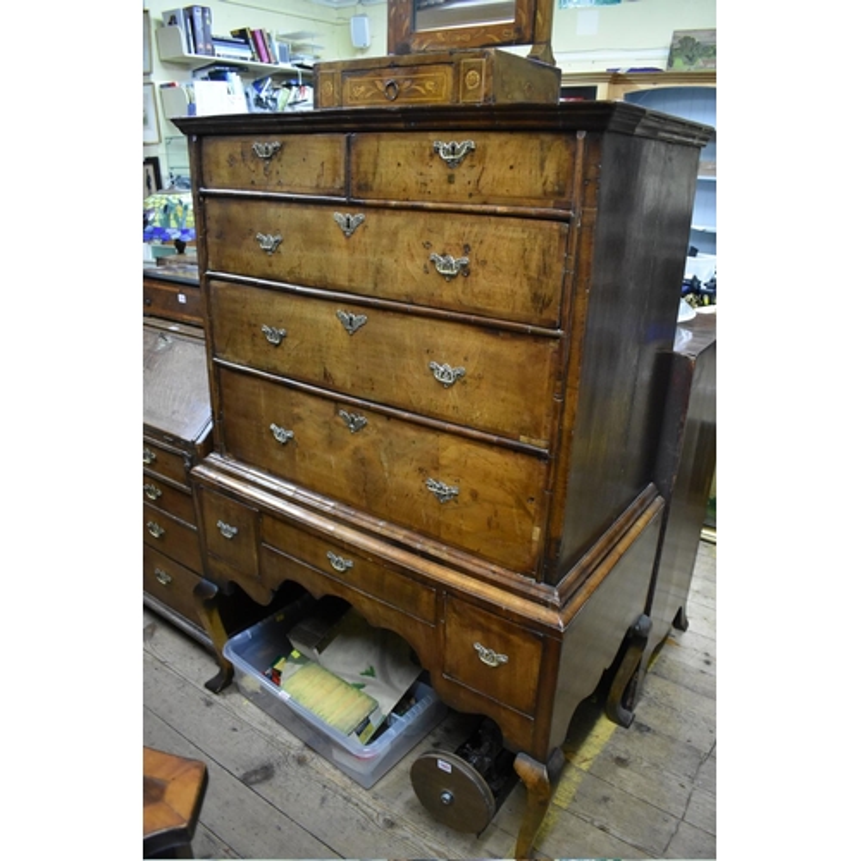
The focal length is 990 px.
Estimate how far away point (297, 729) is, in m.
2.610
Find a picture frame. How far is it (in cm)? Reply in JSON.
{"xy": [147, 43], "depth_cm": 450.1}
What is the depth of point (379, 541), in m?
2.219
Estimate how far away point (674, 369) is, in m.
2.334
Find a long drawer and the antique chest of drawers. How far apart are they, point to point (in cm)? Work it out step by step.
Long drawer: at (398, 253), depth ≈ 201.9 cm
Antique chest of drawers: at (446, 383), depth ≈ 202.3 cm
Gap across the image ≈ 28.1 cm
Depth gap = 202.3 - 201.9 = 0.4 cm
Distance = √(gap across the image² + depth gap²) = √(28.1² + 0.4²) = 28.1 cm
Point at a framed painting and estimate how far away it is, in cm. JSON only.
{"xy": [150, 116], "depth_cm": 464.2}
